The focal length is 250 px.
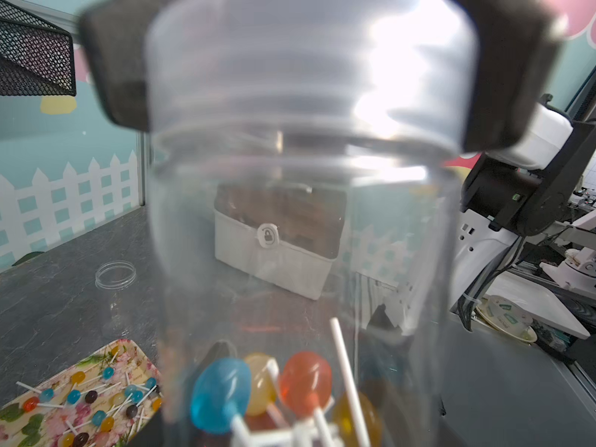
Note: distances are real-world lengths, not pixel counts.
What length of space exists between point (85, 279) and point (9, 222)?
195 mm

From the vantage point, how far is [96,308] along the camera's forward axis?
0.402m

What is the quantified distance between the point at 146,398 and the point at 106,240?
31.2 cm

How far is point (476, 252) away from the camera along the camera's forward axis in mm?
306

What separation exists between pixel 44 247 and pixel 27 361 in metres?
0.281

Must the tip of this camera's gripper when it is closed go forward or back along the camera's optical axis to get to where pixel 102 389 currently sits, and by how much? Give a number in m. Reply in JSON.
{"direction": "forward", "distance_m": 0.223}

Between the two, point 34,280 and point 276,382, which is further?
point 34,280

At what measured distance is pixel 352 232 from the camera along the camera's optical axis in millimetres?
171

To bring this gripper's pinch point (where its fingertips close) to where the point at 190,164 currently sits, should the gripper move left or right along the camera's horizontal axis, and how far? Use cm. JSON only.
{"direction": "left", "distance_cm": 4.8}

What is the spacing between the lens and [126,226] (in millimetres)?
531

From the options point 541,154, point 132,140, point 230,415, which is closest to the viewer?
point 230,415

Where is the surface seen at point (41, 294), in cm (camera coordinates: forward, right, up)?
(39.6, -41.5, -10.6)

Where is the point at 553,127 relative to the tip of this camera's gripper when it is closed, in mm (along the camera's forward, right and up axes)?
(123, 224, 126)

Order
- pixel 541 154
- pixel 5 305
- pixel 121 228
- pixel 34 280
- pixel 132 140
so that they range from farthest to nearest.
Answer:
1. pixel 132 140
2. pixel 121 228
3. pixel 34 280
4. pixel 5 305
5. pixel 541 154

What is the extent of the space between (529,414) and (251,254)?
22.11 inches

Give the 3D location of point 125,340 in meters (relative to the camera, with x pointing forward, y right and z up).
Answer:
(0.374, -0.260, -0.164)

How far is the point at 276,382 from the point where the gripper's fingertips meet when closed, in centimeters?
2.0

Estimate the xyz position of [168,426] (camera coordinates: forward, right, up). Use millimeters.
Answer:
(60, -31, -45)

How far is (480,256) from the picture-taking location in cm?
30.2

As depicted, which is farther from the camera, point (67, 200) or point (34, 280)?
point (67, 200)

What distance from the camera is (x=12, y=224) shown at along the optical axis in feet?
1.504

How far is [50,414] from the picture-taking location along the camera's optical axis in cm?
29.0

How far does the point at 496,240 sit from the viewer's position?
0.290 m

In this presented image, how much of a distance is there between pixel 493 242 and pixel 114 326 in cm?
53.5

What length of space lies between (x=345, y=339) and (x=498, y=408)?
1.218ft

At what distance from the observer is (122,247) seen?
48.9 cm
